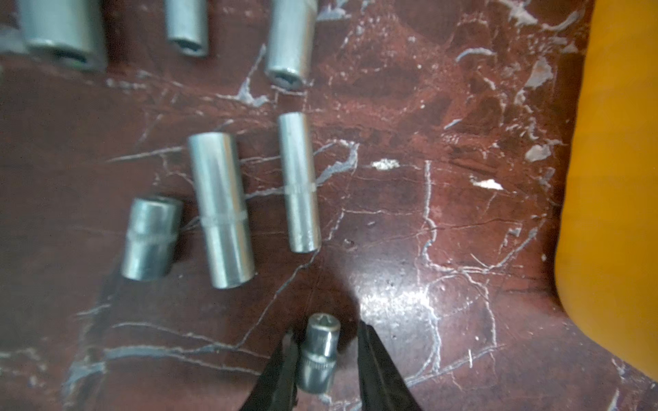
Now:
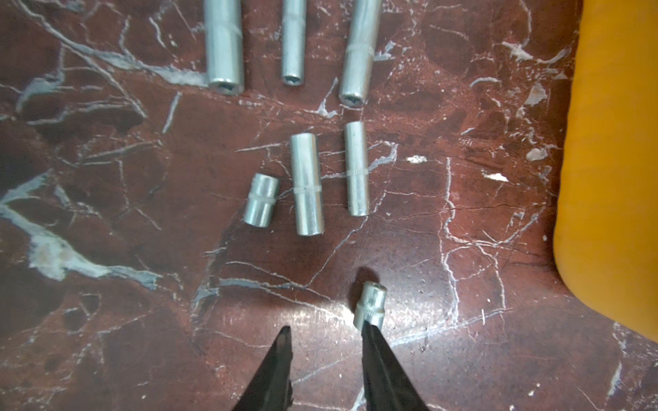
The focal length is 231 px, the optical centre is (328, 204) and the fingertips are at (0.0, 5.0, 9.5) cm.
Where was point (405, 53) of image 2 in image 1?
[367, 10]
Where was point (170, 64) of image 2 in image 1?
out of view
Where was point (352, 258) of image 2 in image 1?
[301, 303]
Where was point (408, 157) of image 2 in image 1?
[373, 162]
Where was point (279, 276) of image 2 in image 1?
[196, 336]
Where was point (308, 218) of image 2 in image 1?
[226, 263]
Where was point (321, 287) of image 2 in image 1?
[260, 345]
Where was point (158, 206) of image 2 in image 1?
out of view
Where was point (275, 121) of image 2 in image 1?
[170, 112]
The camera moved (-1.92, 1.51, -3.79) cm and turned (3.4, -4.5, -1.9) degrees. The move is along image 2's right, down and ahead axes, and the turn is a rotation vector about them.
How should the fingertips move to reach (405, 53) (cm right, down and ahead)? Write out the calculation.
Same point in image 1: (367, 10)
Lens distortion: small, but non-square pixels can throw off triangulation
Depth by eye ≈ 12.7 cm
Right of the camera ≈ 4.3 cm
Down from the camera ≈ -7.8 cm
From the fingertips = (right, down, depth) - fingertips = (4.3, -7.8, 12.7) - (0.0, 5.0, 9.5) = (4.3, -12.8, 3.2) cm
Would closing now pinch that exact spot? no
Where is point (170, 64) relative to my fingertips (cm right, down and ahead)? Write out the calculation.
Same point in image 1: out of view, so can't triangulate
Depth by eye ≈ 11.9 cm
Right of the camera ≈ -8.2 cm
Down from the camera ≈ -6.8 cm
From the fingertips = (right, down, depth) - fingertips = (-8.2, -6.8, 11.9) - (0.0, 5.0, 9.5) = (-8.2, -11.8, 2.4) cm
Would closing now pinch that exact spot? no
